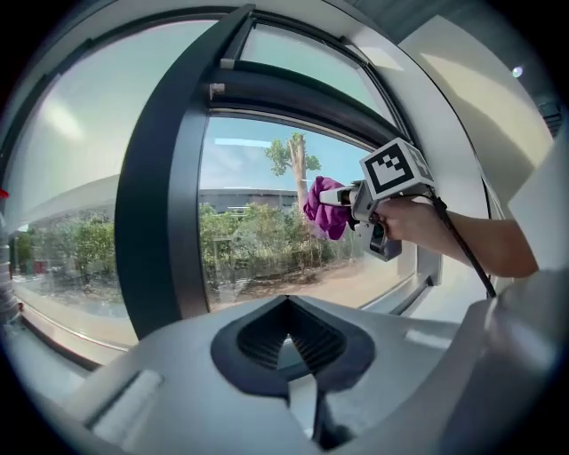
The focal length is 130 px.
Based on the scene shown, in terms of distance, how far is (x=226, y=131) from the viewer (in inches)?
10.95

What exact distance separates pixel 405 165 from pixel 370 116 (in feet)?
1.46

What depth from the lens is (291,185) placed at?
14.27 inches

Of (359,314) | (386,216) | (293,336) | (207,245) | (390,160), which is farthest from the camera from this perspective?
(207,245)

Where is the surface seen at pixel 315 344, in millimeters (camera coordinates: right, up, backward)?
(18, -75, -71)

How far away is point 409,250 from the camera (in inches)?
21.48

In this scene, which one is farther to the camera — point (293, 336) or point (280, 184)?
point (280, 184)

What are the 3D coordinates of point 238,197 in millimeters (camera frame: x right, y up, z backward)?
(-114, 75, -301)

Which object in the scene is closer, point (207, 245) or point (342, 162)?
point (207, 245)

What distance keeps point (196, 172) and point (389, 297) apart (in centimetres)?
66.7

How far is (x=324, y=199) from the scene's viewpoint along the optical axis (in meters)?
0.27

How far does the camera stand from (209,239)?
0.879ft

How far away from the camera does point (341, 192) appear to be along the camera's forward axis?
225 millimetres

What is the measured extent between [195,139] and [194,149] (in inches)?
0.86

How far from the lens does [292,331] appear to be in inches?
3.72

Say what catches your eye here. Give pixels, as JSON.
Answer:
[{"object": "dark post", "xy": [159, 222]}]

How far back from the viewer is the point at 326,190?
274mm

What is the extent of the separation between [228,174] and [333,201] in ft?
0.79
